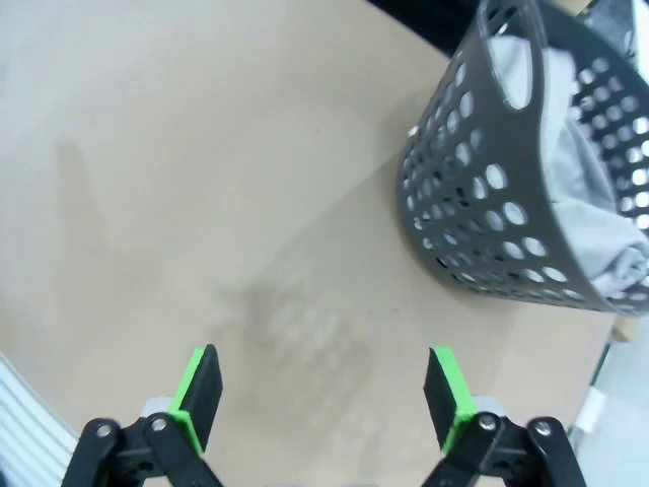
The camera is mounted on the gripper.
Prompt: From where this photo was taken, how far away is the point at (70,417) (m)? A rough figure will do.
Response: About 0.26 m

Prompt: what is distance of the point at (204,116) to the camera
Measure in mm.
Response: About 329 mm

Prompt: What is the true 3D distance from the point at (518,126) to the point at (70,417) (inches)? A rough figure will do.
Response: About 16 in

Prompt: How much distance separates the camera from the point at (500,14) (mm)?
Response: About 200 mm

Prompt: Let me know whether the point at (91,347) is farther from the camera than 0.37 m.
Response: Nope

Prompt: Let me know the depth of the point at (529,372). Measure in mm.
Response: About 356 mm

